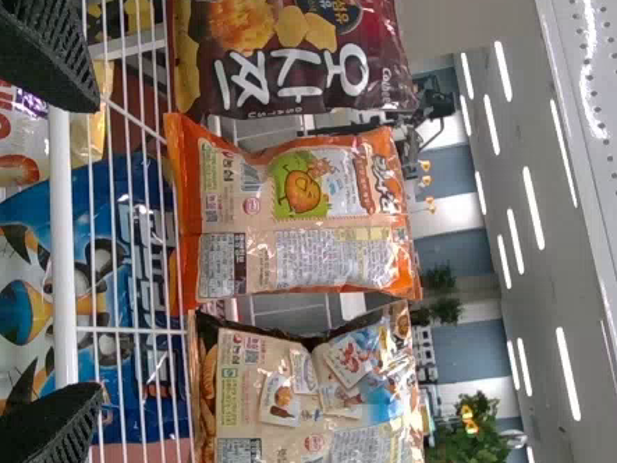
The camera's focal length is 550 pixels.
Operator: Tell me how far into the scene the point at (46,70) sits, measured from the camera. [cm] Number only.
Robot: 13.7
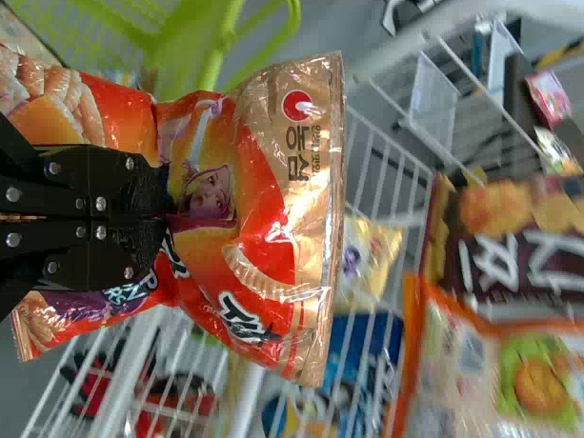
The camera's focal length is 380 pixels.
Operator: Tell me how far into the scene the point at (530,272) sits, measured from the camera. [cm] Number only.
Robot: 32.4
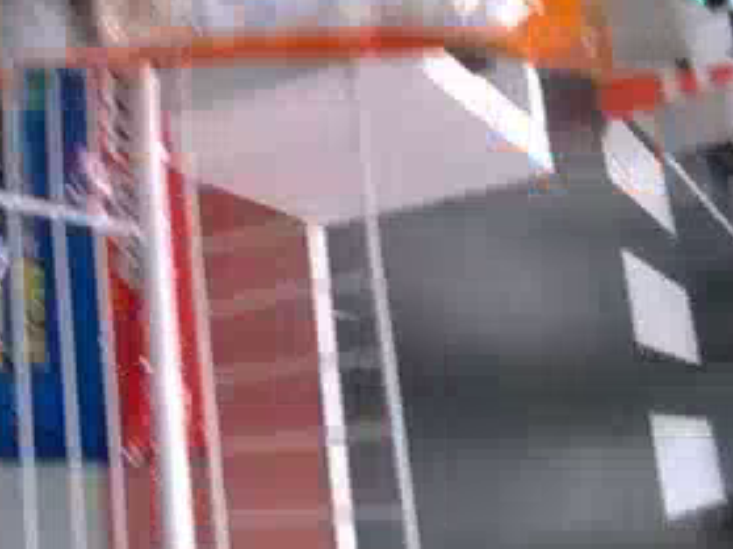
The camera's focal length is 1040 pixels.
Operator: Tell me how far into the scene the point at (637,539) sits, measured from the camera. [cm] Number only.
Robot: 488.7
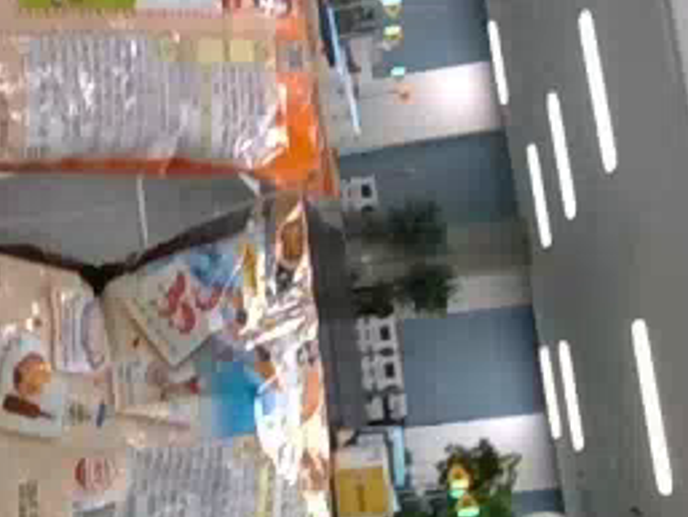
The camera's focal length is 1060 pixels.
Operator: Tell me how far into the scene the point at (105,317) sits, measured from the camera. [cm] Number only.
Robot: 42.8
